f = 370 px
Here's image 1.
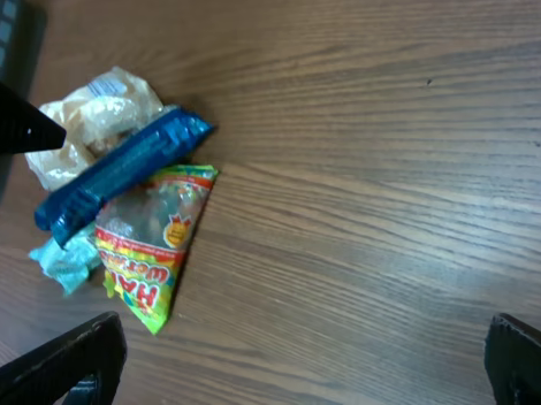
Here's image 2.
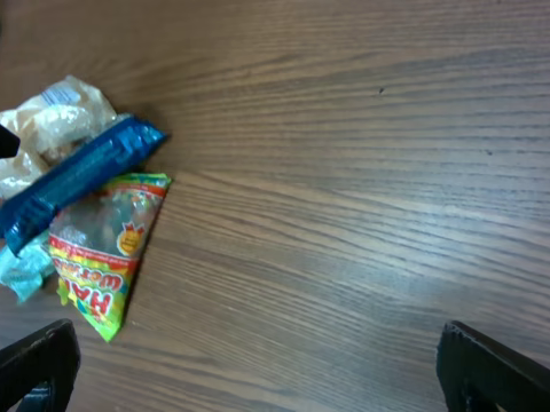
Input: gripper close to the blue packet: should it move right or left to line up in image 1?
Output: left
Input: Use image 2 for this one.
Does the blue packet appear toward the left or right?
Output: left
